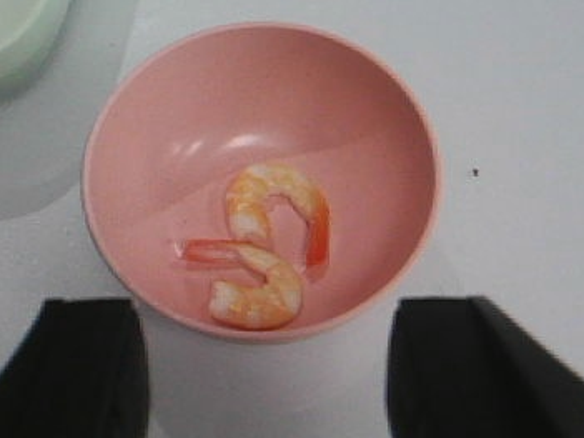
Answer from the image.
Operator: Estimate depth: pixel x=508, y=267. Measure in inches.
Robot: 14.0
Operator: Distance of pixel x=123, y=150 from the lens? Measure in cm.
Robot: 32.3
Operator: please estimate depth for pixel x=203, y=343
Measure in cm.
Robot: 33.9
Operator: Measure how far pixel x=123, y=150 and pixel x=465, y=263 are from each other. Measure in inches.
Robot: 5.9
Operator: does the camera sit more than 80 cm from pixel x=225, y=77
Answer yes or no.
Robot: no
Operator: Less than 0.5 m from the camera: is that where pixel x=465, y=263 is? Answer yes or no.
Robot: yes
